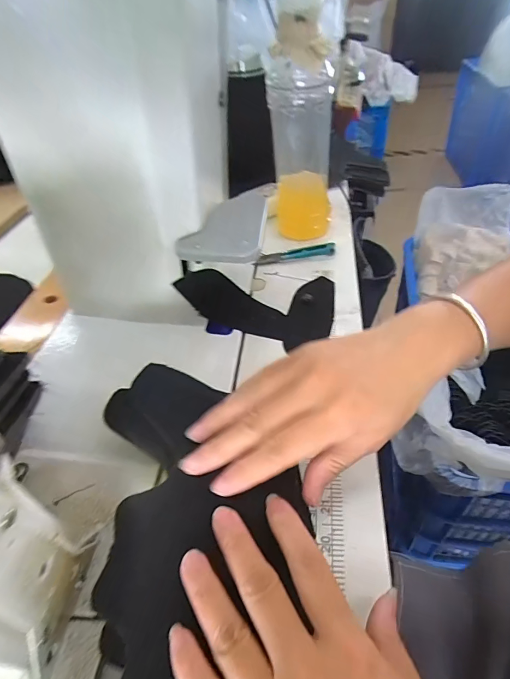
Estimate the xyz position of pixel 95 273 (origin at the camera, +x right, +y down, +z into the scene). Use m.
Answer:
(-0.140, -0.056, 0.358)

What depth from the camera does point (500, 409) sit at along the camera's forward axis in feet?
2.023

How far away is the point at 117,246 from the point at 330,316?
0.208 metres

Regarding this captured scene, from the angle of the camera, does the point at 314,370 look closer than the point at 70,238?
Yes

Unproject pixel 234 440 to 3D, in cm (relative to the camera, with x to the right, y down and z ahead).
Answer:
(-1.1, 5.8, 21.1)

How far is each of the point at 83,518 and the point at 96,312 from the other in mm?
209

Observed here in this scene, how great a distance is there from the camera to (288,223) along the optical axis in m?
0.494

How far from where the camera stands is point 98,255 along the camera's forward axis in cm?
34.7

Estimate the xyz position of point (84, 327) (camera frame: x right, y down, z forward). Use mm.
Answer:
(-163, -9, 385)

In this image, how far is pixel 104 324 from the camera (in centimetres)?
38.9

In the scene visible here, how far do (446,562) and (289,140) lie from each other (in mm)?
706

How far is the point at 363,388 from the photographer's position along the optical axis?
0.196m

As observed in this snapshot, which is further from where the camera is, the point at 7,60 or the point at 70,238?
the point at 70,238

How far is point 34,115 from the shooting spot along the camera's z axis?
0.275 m

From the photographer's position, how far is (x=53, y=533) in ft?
0.595

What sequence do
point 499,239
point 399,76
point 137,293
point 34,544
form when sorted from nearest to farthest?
point 34,544
point 137,293
point 499,239
point 399,76

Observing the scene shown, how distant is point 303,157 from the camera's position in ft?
1.615

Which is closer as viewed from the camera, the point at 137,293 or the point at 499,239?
the point at 137,293

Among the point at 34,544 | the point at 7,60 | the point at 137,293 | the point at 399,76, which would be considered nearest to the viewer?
the point at 34,544

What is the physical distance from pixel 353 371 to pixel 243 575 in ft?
0.379

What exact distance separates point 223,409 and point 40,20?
236 millimetres

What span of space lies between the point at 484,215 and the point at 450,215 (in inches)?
2.89

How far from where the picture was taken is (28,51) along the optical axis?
0.246 meters
